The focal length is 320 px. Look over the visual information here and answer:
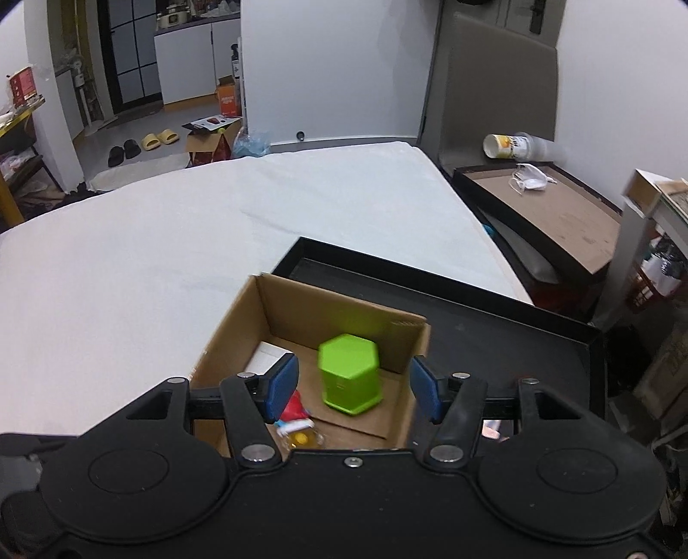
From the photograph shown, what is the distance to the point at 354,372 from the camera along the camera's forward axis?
25.5cm

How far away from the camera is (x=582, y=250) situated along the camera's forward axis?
515mm

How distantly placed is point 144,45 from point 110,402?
11.141ft

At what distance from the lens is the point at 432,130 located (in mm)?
1521

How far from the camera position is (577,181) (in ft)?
2.330

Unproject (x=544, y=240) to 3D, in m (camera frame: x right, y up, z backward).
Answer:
(0.326, 0.073, -0.477)

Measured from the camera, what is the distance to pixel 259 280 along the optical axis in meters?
0.275

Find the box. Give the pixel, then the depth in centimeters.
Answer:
(241, 318), 26.3 centimeters

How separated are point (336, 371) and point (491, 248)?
33.6cm

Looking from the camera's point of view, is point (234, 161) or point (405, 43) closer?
point (234, 161)

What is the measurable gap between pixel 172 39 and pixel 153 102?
910 mm

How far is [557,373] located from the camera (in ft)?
1.061

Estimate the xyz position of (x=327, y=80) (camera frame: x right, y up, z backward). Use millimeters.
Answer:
(-129, 989, -1333)

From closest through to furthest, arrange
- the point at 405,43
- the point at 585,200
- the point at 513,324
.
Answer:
the point at 513,324
the point at 585,200
the point at 405,43

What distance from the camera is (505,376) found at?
12.73 inches

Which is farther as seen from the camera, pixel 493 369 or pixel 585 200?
pixel 585 200

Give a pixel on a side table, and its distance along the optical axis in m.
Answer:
(551, 215), 0.596 m

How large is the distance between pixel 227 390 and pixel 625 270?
50.5 cm

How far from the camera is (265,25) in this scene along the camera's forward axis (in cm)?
104.6
